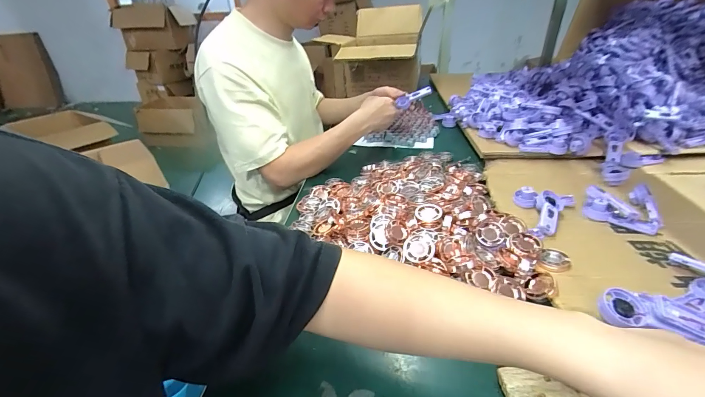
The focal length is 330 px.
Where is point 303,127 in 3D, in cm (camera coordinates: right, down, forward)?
(-13.3, -19.2, 88.2)

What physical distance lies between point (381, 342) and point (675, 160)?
78.8 centimetres

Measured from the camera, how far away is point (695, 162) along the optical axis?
66.9 centimetres

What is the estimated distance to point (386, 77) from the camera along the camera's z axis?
1243mm

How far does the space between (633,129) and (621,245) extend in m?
0.407

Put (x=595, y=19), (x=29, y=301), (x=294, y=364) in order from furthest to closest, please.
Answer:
(x=595, y=19) > (x=294, y=364) > (x=29, y=301)

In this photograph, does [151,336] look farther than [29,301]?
Yes

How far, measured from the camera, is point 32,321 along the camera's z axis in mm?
171

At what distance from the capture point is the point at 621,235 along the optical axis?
0.488 meters

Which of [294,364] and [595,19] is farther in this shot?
[595,19]

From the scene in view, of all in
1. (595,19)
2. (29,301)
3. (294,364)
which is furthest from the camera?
(595,19)

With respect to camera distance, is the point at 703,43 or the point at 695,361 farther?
the point at 703,43

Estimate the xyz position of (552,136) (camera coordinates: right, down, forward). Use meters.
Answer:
(0.436, -0.135, 0.713)

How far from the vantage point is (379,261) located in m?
0.294

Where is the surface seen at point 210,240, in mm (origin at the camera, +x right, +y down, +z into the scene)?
(-104, 31, 239)

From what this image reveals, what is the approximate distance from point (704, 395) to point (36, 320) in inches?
15.02

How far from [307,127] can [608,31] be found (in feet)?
3.618

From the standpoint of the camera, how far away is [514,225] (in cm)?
49.1

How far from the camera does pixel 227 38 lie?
682mm

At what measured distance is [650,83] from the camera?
29.57 inches

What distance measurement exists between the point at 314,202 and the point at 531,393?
0.424 meters

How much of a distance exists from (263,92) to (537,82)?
31.57 inches

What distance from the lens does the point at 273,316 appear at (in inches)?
9.98
